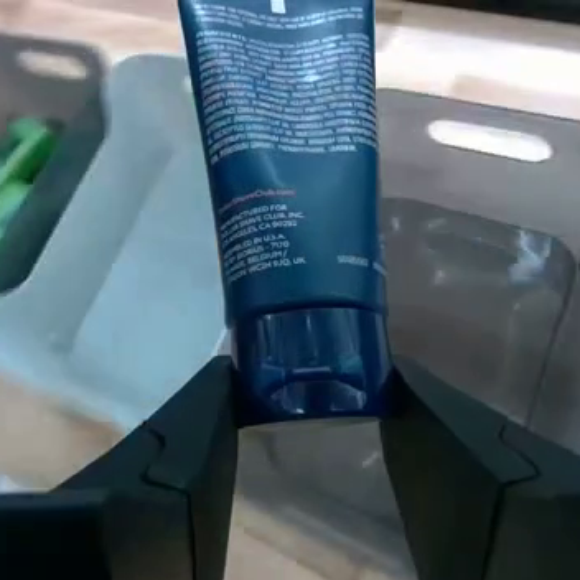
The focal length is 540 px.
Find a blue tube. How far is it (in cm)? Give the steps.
Position in the image: (279, 51)
Edge pixels: (214, 212), (375, 205)
Span in the image = sqrt((375 - 214)^2 + (212 - 205)^2) = 161 px
Physical span: about 3.1 cm
Distance = focal length * physical span / span in the image = 540 * 3.1 / 161 = 10.4 cm
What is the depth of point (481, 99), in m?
0.335
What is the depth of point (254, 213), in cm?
9.9
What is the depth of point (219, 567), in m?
0.080
